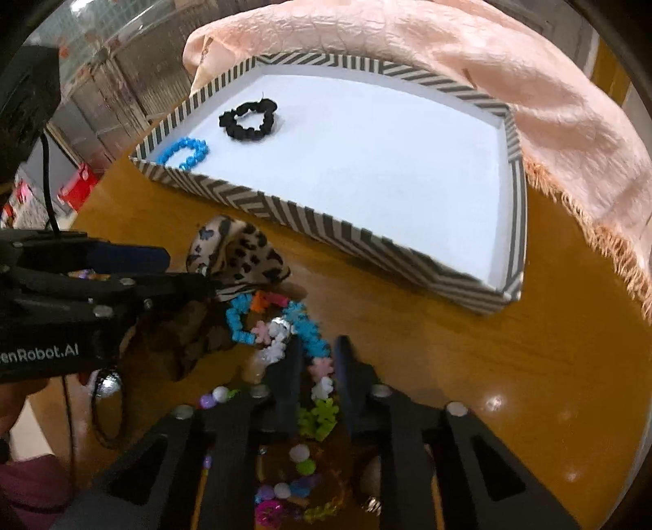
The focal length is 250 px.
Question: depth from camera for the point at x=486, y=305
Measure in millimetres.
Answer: I'd estimate 111 mm.

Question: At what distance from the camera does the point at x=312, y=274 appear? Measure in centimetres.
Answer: Depth: 14.8 cm.

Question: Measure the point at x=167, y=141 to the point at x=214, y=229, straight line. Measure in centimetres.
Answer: approx 20.5 cm

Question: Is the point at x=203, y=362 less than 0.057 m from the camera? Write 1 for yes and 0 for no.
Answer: 0

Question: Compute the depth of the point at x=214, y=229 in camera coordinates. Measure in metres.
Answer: It's 0.102 m away.

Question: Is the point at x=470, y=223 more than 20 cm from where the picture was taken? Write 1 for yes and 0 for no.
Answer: 0

